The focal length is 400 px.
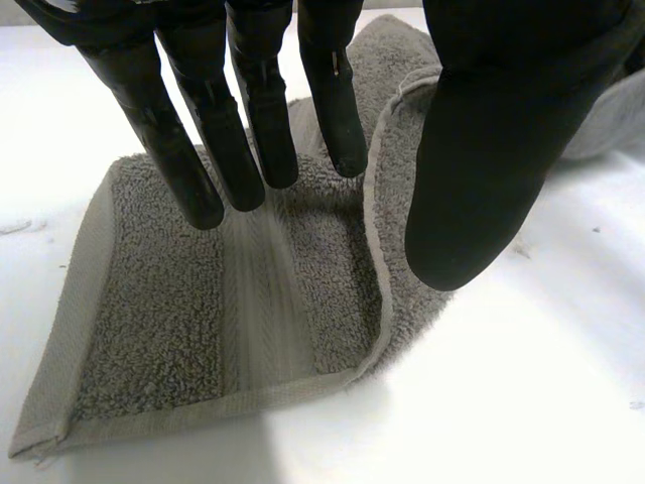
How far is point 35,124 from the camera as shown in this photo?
0.324 metres

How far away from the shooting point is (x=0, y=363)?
0.547 feet

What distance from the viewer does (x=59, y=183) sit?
255 millimetres

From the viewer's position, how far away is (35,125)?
0.324 meters

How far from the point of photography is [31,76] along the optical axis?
1.375ft

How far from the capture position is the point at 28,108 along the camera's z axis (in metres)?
0.351

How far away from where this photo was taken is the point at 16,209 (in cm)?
23.2

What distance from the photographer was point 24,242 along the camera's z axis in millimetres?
208
